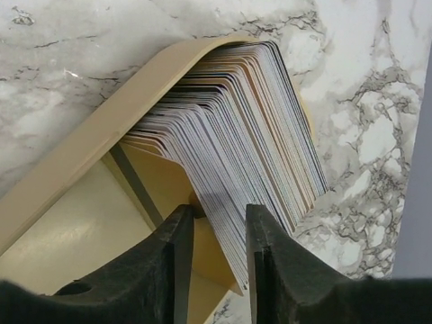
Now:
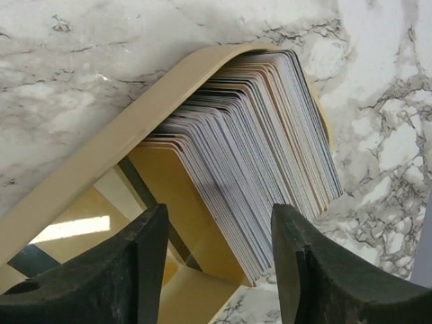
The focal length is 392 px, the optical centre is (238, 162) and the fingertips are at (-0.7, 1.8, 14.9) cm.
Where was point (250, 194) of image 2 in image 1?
[235, 192]
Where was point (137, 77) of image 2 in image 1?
[109, 74]
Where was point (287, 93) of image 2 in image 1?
[269, 86]
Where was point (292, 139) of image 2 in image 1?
[275, 134]
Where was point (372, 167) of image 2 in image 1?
[352, 161]
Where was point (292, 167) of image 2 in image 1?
[276, 163]
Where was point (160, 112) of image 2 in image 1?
[137, 110]
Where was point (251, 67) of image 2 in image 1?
[231, 60]
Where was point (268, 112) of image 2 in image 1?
[251, 106]
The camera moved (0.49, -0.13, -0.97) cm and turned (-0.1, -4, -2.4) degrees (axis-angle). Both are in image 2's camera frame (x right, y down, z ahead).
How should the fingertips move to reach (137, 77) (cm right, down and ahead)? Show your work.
In image 1: (109, 74)
Lens distortion: small
Corrected for the turn = (109, 74) rotated by (0.1, 4, 2.4) degrees = (142, 70)
Disparity in y = 70 − 77 = -7 px, too small to triangulate
Depth ≈ 19.0 cm
Right of the camera = (x − centre x) × depth ÷ focal length = (137 − 238) × 19.0 ÷ 392 = -4.9 cm
Down from the camera = (y − centre y) × depth ÷ focal length = (77 − 162) × 19.0 ÷ 392 = -4.1 cm
From the fingertips = (right, down, depth) − fingertips = (-4.9, -4.1, 19.0) − (-0.7, 1.8, 14.9) = (-4.2, -5.9, 4.1) cm
Is that point where the fingertips would close? no
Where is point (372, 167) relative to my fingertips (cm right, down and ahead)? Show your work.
In image 1: (352, 161)
Lens distortion: small
Corrected for the turn = (352, 161) rotated by (0.1, 4, 2.4) degrees = (382, 166)
Disparity in x = 382 − 372 = 10 px
Pixels from centre = 382 − 238 = 144 px
Depth = (focal length × move right − pixels from centre × move ahead) ÷ disparity = (392 × 0.49 − 144 × (-0.97)) ÷ 10 = (192.08 − (-139.68)) ÷ 10 = 331.76 ÷ 10 = 33.2 cm
Right of the camera = (x − centre x) × depth ÷ focal length = (372 − 238) × 33.2 ÷ 392 = 11.3 cm
Down from the camera = (y − centre y) × depth ÷ focal length = (167 − 162) × 33.2 ÷ 392 = 0.4 cm
From the fingertips = (right, down, depth) − fingertips = (11.3, 0.4, 33.2) − (-0.7, 1.8, 14.9) = (12.0, -1.4, 18.3) cm
Is that point where the fingertips would close? no
